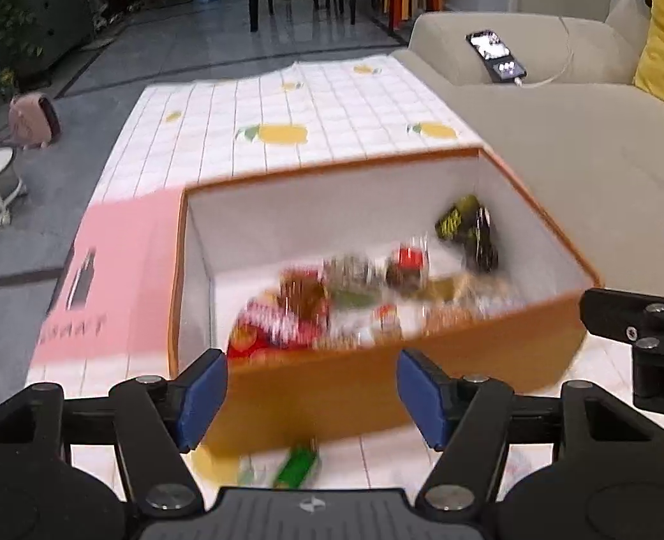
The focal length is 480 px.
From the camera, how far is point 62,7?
104.36 inches

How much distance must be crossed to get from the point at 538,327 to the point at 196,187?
310 mm

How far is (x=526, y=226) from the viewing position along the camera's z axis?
396mm

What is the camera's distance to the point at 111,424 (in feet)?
0.290

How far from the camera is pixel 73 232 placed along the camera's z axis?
1262mm

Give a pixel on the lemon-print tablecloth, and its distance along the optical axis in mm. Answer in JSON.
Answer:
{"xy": [309, 113], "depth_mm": 797}

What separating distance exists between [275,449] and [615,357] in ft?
1.030

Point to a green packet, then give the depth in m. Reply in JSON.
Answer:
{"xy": [297, 466], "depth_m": 0.313}

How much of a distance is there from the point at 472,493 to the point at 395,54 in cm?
119.5

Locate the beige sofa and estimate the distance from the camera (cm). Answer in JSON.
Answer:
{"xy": [596, 151], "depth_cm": 67.3}

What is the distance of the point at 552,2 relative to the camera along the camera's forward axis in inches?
89.04

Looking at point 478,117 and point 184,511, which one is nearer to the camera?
point 184,511

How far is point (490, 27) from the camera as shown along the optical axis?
0.997 metres

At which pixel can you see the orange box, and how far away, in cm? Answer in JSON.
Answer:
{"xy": [373, 393], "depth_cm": 30.5}

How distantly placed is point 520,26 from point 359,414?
1.078 m

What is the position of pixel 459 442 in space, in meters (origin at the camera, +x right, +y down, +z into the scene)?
(0.023, 0.031, 0.079)

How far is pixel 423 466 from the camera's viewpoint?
330 millimetres

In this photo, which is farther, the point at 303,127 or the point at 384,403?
the point at 303,127

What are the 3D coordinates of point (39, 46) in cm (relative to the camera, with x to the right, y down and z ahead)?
(-183.3, -138.6, 233.9)

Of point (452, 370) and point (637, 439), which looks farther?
point (452, 370)

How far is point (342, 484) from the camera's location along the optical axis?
1.060 feet
